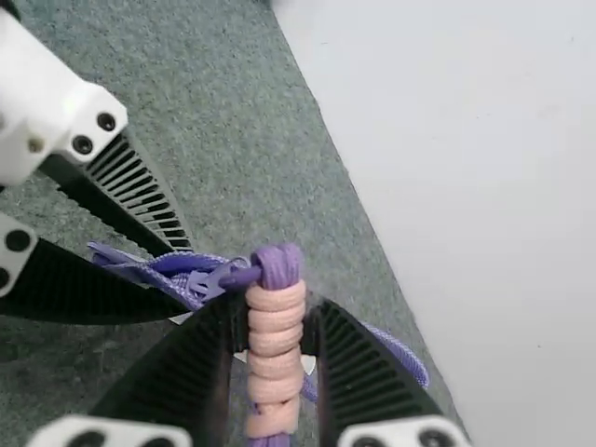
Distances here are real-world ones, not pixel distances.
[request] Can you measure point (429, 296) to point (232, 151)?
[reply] approx 12.2 in
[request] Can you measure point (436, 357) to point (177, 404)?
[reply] approx 20.9 in
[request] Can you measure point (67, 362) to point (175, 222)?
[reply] approx 6.4 in
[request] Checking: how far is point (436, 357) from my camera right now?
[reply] Its depth is about 21.8 in.
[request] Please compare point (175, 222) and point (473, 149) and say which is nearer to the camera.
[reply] Point (175, 222), I think.
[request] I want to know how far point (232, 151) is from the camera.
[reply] Close to 17.6 in.
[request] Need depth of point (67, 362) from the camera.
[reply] Estimated at 10.5 in.
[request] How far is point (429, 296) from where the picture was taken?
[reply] Its depth is about 21.5 in.
